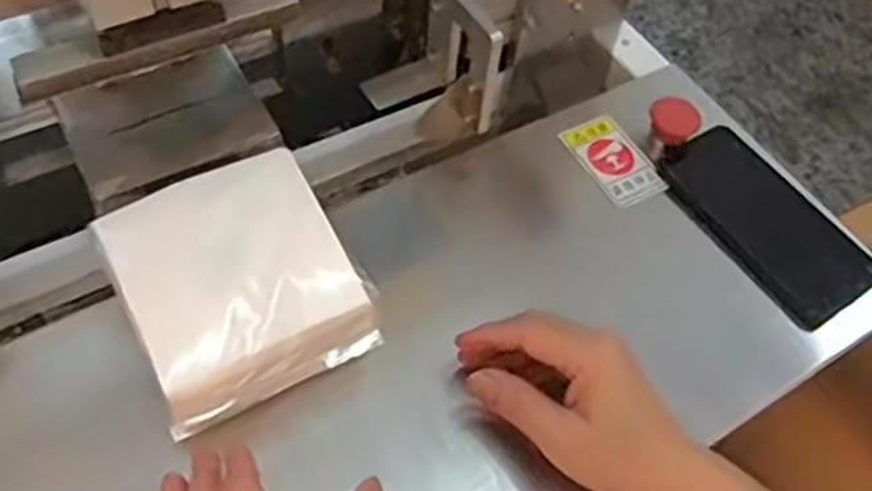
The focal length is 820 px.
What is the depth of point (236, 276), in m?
0.432
